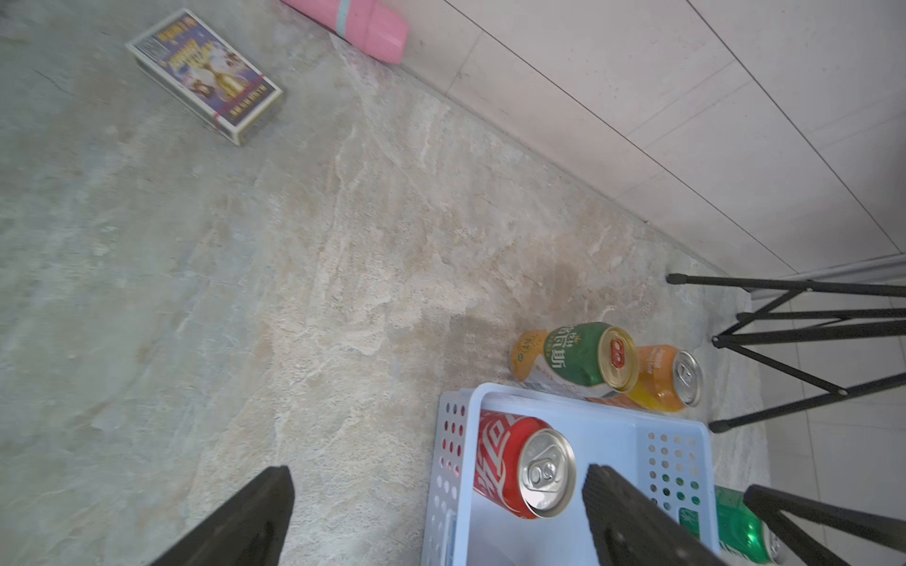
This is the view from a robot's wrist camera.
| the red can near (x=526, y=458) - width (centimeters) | 7 |
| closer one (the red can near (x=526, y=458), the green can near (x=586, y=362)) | red can |
